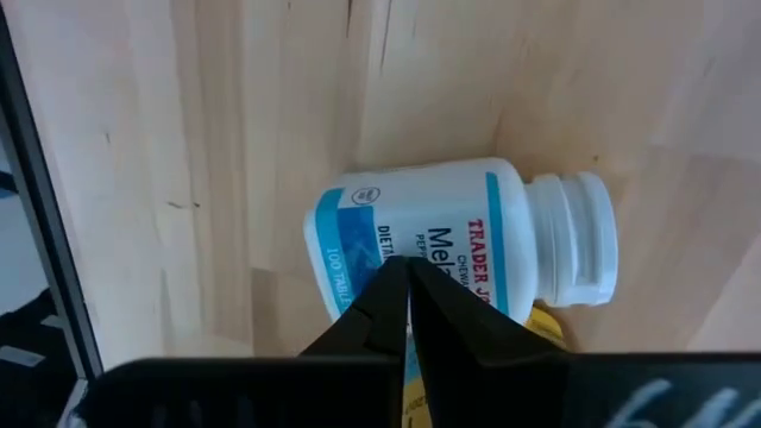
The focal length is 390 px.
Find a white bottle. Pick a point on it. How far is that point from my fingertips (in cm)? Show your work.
Where the fingertips would meet: at (415, 280), depth ≈ 10.9 cm
White bottle: at (519, 238), depth ≈ 10.3 cm
Ahead = object depth - fingertip depth = 10.3 - 10.9 = -0.6 cm
Right of the fingertips ≈ 2.7 cm
Down from the fingertips ≈ -1.2 cm
Total distance = √(ahead² + right² + down²) = √((-0.6)² + 2.7² + (-1.2)²) = 3.0 cm
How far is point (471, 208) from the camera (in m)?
0.10
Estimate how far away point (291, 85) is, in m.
0.13
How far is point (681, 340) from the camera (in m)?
0.14
